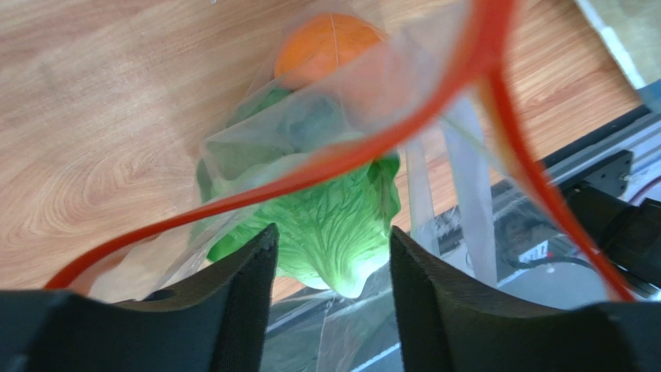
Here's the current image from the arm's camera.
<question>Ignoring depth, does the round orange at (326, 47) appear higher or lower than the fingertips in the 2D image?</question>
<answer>higher</answer>
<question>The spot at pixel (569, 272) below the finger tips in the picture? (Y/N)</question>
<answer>Y</answer>
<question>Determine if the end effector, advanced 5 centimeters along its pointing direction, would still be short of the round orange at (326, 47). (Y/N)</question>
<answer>Y</answer>
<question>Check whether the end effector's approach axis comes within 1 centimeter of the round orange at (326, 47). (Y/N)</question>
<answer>N</answer>
